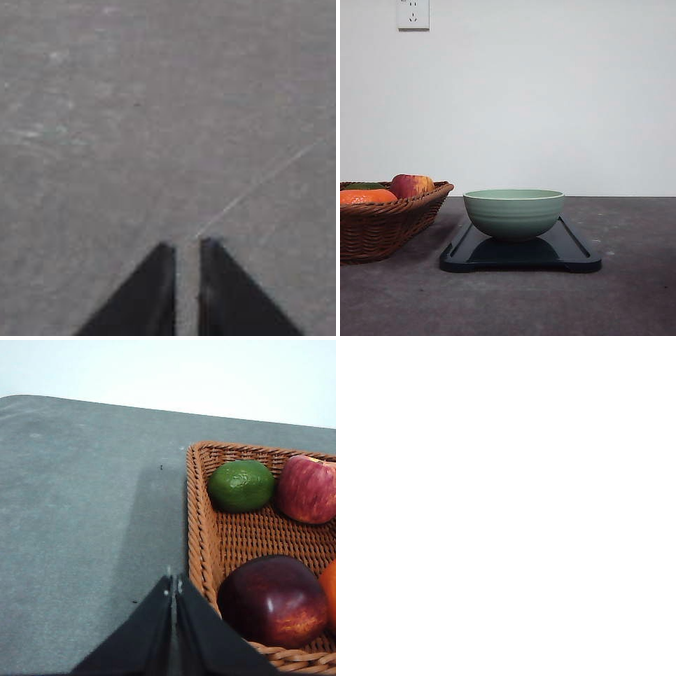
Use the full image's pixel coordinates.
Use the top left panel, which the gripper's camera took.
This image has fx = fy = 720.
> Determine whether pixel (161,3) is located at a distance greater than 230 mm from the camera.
Yes
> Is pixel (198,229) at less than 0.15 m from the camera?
No
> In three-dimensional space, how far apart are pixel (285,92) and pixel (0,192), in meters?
~0.202 m
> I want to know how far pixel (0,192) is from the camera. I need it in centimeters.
~35.4 cm
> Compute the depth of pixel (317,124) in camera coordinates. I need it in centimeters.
~43.8 cm
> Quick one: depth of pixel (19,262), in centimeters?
~31.7 cm
